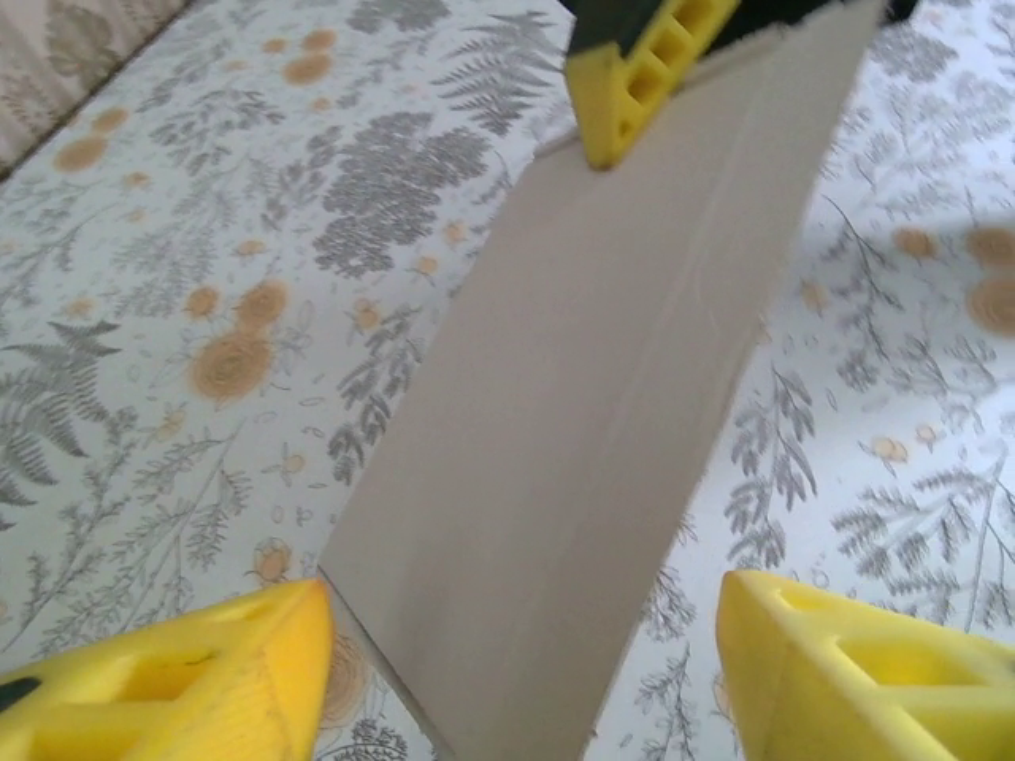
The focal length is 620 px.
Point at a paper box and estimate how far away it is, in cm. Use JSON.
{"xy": [509, 523], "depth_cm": 15.3}
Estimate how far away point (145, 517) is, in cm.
29.3
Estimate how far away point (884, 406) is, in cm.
28.0
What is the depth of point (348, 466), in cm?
29.5
